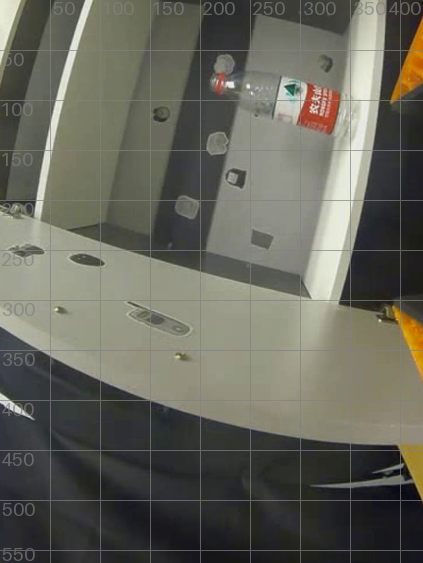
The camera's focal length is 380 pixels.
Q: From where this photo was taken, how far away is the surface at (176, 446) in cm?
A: 95.2 cm
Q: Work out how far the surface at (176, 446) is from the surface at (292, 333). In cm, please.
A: 80.8 cm
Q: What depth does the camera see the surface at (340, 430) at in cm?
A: 17.1 cm
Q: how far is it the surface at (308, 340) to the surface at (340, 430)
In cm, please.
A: 11.2 cm
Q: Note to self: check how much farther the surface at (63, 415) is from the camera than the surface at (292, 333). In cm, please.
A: 71.4 cm
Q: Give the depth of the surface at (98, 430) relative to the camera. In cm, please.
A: 98.1 cm
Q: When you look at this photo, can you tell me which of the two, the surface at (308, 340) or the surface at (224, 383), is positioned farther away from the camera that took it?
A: the surface at (308, 340)
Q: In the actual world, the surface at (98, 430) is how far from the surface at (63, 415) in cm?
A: 13.7 cm
